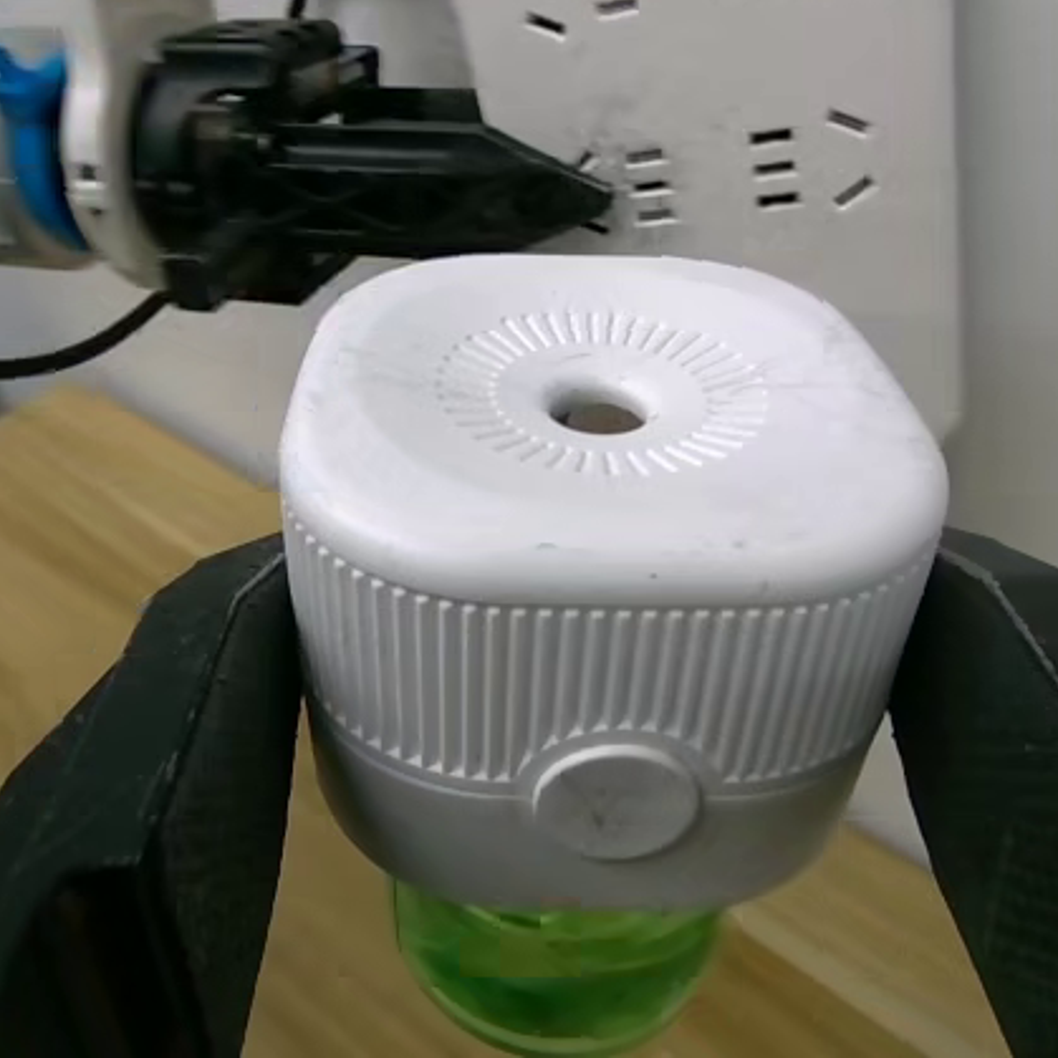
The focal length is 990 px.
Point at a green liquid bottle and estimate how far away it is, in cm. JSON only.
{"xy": [551, 968], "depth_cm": 9.8}
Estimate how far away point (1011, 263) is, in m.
0.213
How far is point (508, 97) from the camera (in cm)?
21.0
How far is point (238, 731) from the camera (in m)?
0.075
